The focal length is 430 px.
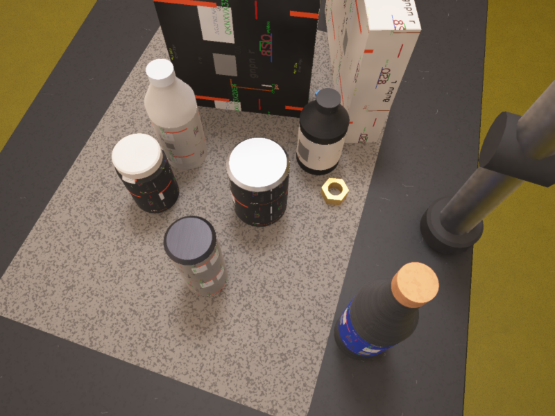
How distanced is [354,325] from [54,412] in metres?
0.351

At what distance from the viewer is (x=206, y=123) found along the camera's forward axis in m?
0.647

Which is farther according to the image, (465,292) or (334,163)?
(334,163)

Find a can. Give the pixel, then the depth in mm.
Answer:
[259, 180], 480 mm

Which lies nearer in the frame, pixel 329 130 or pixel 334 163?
pixel 329 130

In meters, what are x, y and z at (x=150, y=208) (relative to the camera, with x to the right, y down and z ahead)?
(-0.167, 0.000, 0.561)

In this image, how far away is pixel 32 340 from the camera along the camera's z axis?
1.670ft

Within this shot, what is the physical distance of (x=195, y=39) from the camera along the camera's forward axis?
21.25 inches

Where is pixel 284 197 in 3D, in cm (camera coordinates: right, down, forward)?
(0.9, -1.3, 53.3)

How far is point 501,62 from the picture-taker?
172.1 cm

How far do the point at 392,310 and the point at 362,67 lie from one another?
290mm

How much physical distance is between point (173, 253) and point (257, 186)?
12.1 centimetres

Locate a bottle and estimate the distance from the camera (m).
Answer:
(385, 311), 0.351 m

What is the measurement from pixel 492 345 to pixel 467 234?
887 millimetres

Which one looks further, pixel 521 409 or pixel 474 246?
pixel 474 246

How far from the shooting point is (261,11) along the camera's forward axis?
48.8cm

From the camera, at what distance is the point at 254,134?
2.099 ft

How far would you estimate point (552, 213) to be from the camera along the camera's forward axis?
1432 mm

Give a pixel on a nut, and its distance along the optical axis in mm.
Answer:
[336, 185], 595 mm

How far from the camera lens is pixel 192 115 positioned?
526 millimetres
